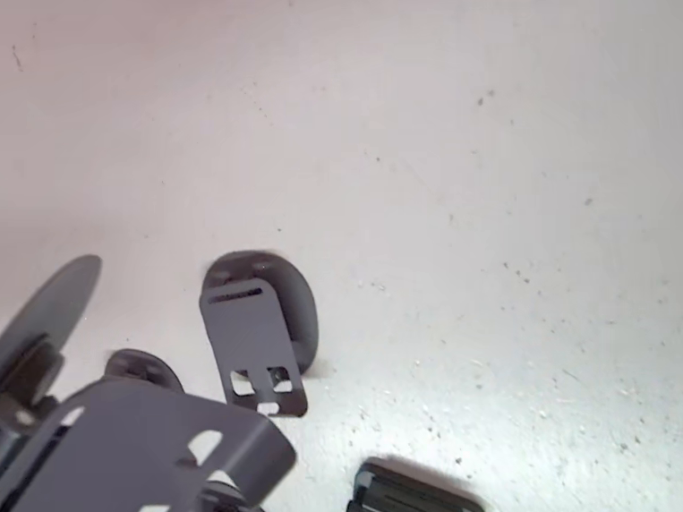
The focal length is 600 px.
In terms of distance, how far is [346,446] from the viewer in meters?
0.406

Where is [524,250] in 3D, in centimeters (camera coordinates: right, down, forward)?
(8.3, -0.3, 34.5)

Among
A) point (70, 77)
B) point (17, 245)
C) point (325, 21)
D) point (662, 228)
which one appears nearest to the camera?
point (662, 228)

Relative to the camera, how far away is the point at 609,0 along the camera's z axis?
12.26 inches

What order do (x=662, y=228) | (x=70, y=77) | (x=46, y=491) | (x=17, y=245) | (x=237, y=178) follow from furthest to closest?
(x=17, y=245), (x=70, y=77), (x=237, y=178), (x=662, y=228), (x=46, y=491)

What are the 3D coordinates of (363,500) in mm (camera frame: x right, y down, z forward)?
(9, 135, 379)

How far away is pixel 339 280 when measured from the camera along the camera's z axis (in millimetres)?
382

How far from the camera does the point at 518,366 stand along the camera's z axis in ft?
1.178

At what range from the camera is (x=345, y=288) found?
1.249 ft

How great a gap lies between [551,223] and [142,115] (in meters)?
0.251

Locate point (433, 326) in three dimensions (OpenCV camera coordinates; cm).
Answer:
(4.5, 3.7, 36.9)

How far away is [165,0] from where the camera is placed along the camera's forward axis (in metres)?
0.378

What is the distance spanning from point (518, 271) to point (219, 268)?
0.574 feet

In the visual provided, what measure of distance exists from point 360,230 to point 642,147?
129mm

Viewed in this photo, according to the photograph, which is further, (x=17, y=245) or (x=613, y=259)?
(x=17, y=245)

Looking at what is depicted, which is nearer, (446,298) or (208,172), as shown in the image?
(446,298)

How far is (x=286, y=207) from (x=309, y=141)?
0.040 m

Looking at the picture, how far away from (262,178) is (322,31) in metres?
0.086

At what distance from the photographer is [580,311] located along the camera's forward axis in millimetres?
344

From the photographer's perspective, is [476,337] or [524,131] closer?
[524,131]

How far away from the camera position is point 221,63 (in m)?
0.375

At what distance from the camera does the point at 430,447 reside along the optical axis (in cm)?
38.6

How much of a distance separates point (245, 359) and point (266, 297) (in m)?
0.045
